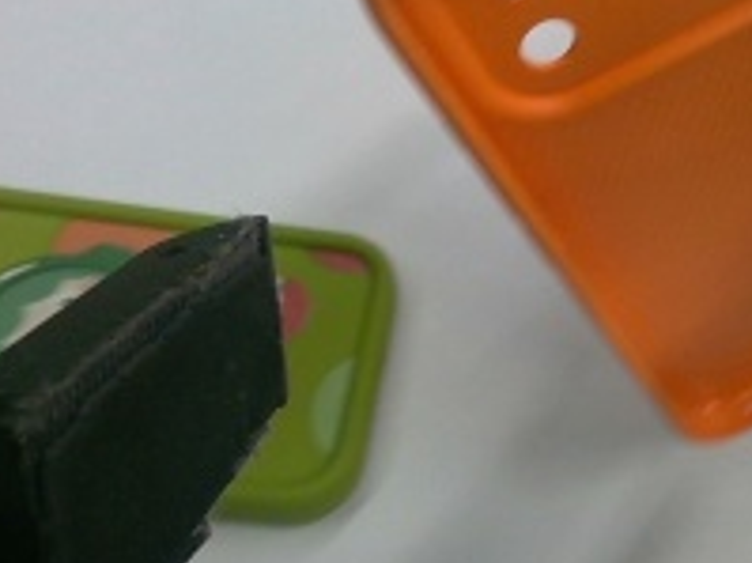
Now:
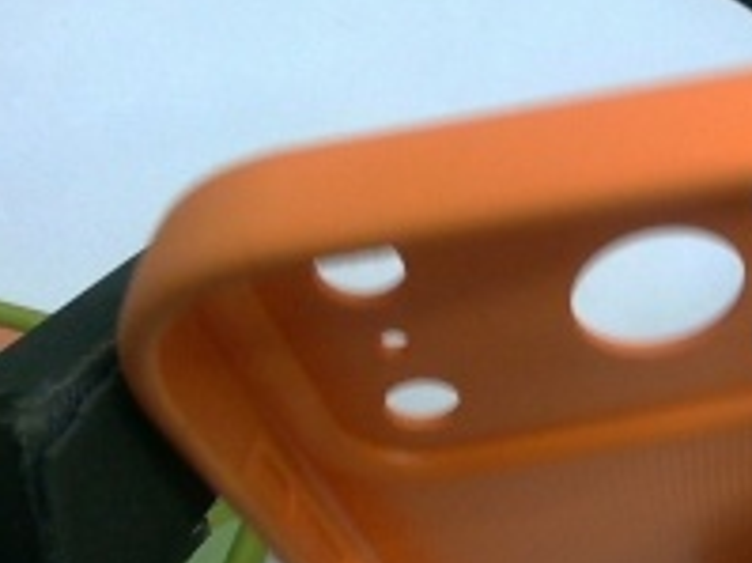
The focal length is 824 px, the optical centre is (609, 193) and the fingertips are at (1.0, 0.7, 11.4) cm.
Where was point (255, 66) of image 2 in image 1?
out of view
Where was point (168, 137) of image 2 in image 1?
[214, 41]
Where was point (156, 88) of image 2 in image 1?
out of view
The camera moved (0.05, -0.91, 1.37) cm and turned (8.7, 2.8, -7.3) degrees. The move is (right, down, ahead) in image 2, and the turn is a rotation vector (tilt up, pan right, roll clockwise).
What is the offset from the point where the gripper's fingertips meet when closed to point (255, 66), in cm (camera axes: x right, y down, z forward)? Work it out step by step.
In image 1: out of view, so can't triangulate
Estimated depth ≈ 30.1 cm
Right of the camera = (x - centre x) * depth / focal length = (255 - 609) * 30.1 / 824 = -12.9 cm
Down from the camera = (y - centre y) * depth / focal length = (66 - 193) * 30.1 / 824 = -4.6 cm
From the fingertips = (right, down, depth) - fingertips = (-12.9, -4.6, 30.1) - (1.0, 0.7, 11.4) = (-13.9, -5.3, 18.7) cm
Between the fingers? no
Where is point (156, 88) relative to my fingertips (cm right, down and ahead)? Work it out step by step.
In image 1: out of view, so can't triangulate
Estimated depth ≈ 27.6 cm
Right of the camera = (x - centre x) * depth / focal length = (156 - 609) * 27.6 / 824 = -15.2 cm
Down from the camera = (y - centre y) * depth / focal length = (88 - 193) * 27.6 / 824 = -3.5 cm
From the fingertips = (right, down, depth) - fingertips = (-15.2, -3.5, 27.6) - (1.0, 0.7, 11.4) = (-16.2, -4.2, 16.2) cm
Between the fingers? no
